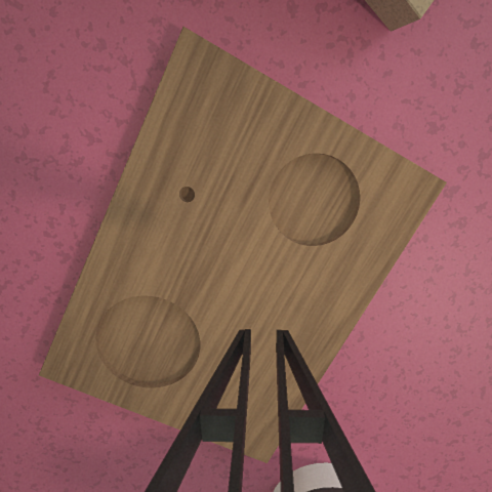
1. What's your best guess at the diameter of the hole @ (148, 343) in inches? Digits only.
2.0
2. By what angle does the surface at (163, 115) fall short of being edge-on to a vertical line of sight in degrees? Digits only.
90
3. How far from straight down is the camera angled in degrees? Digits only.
14
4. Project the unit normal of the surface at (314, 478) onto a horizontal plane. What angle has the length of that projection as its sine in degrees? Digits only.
90
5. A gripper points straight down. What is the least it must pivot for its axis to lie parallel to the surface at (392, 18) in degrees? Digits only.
0
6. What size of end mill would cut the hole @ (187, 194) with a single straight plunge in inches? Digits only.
0.3
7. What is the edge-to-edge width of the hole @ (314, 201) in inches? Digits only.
1.7
